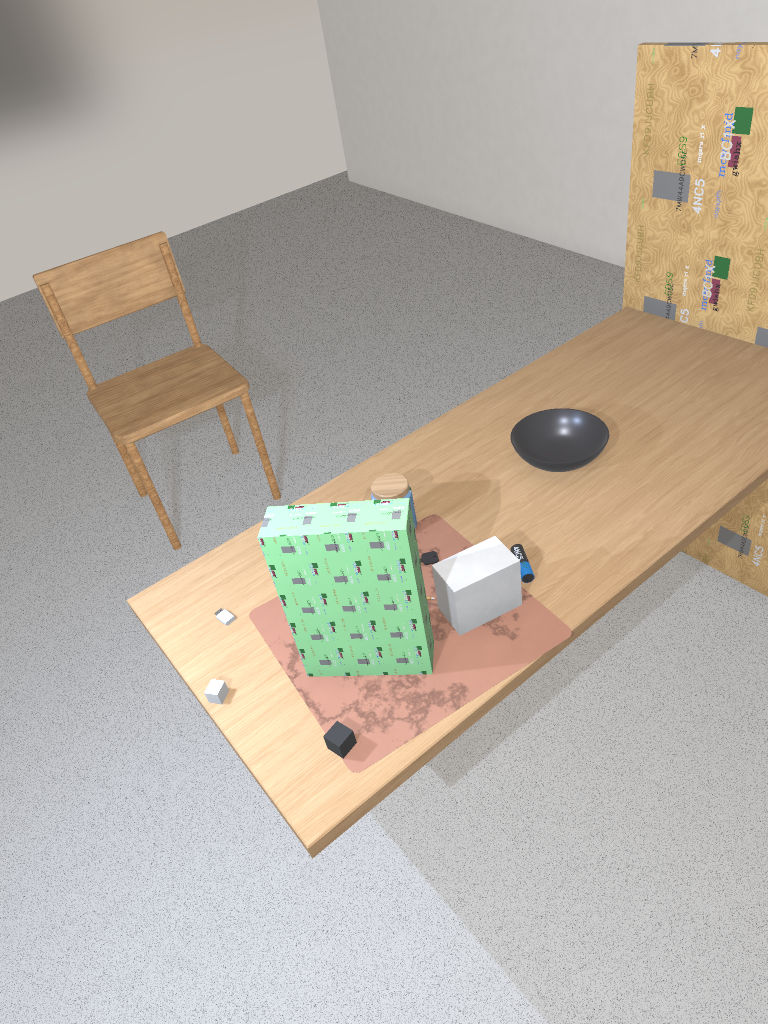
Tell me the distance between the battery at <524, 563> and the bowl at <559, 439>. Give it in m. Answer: 0.36m
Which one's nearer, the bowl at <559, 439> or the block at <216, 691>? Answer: the block
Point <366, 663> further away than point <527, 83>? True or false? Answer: false
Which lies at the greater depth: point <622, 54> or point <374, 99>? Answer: point <374, 99>
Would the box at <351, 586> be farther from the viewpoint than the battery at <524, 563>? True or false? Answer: false
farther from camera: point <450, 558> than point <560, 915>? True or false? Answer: false
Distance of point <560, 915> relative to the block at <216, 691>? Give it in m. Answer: 0.85m
